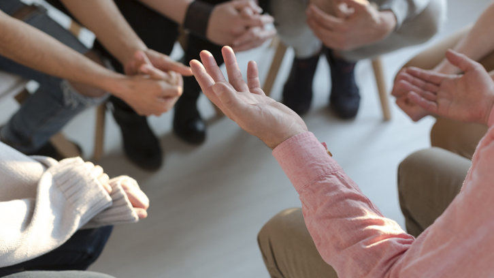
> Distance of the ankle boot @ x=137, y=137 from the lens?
123 centimetres
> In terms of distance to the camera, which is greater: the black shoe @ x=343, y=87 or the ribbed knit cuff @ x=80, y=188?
the black shoe
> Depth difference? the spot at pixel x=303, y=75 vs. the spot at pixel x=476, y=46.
46 centimetres
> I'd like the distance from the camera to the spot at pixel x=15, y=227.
63 centimetres
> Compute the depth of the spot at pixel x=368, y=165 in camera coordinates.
124 centimetres
